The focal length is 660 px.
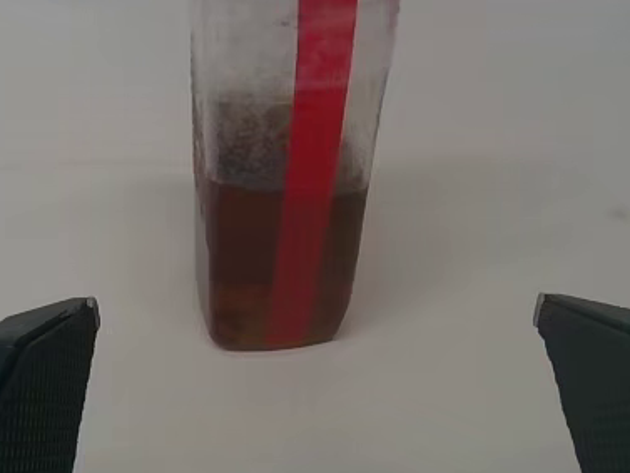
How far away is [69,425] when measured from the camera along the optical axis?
86 millimetres

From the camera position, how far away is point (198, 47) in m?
0.14

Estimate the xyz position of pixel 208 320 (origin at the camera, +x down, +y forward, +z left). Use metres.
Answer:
(0.024, 0.187, 0.031)

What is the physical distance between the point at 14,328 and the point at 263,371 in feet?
0.36

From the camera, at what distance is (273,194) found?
16.0cm

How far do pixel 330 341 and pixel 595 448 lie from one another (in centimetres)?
11.3

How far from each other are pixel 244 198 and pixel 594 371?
0.306 feet

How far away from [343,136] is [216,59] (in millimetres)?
34

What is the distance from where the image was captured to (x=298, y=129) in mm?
152

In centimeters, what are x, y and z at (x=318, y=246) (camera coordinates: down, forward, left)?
(0.3, 17.0, -0.1)

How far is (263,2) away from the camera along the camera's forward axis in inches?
5.33

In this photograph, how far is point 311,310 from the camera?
0.599ft

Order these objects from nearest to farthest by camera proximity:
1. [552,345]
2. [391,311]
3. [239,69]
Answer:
1. [552,345]
2. [239,69]
3. [391,311]

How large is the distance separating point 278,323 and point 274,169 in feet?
0.16

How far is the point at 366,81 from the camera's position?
5.88 inches

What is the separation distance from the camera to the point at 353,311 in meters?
0.21

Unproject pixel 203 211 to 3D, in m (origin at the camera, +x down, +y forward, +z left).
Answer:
(-0.006, 0.169, 0.029)

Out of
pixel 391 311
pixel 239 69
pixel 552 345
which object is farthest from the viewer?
pixel 391 311

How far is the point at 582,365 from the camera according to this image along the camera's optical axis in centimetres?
9.2

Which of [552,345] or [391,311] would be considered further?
[391,311]

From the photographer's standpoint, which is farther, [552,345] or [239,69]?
[239,69]

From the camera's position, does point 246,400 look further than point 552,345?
Yes

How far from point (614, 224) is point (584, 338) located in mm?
182
